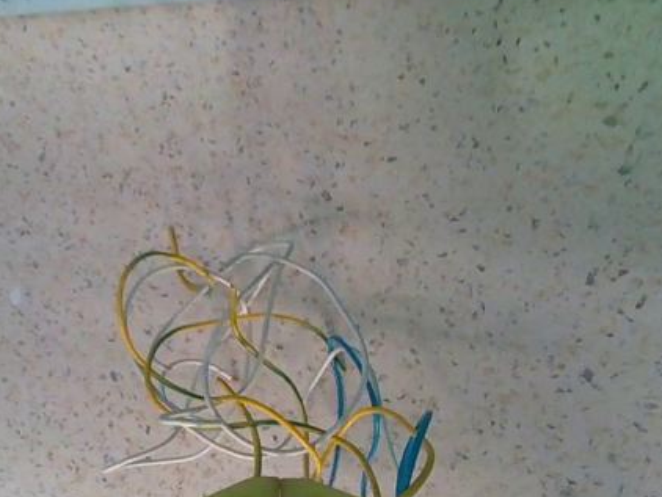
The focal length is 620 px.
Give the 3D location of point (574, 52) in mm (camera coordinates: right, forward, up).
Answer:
(82, 220, 67)

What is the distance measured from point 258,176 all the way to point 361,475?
124 millimetres

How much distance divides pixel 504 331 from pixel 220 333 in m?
0.108

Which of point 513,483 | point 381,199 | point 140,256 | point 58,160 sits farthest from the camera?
point 58,160

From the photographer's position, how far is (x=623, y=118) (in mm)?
212

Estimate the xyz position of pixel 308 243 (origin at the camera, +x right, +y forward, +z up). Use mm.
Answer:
(-9, 242, 2)

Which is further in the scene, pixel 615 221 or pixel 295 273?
pixel 295 273

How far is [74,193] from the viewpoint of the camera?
0.937 feet

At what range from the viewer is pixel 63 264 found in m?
0.282

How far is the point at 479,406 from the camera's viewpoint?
0.696ft

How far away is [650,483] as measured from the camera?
193mm

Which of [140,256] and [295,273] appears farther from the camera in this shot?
[140,256]

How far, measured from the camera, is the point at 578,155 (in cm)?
21.5

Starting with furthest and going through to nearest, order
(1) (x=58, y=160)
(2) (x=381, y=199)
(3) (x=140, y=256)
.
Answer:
(1) (x=58, y=160), (3) (x=140, y=256), (2) (x=381, y=199)

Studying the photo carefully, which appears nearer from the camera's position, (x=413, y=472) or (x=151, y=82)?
(x=413, y=472)

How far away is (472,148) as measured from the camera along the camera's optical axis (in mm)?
227

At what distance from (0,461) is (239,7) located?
24.0 cm

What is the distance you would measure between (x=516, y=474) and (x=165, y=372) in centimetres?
14.2

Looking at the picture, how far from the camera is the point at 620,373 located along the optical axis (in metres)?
0.200

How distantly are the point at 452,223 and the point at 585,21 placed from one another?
81mm

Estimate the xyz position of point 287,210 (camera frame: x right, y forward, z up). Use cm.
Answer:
(-1.8, 24.7, 1.5)

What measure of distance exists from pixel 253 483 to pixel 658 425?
0.157 meters

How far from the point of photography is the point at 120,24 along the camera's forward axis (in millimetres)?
291
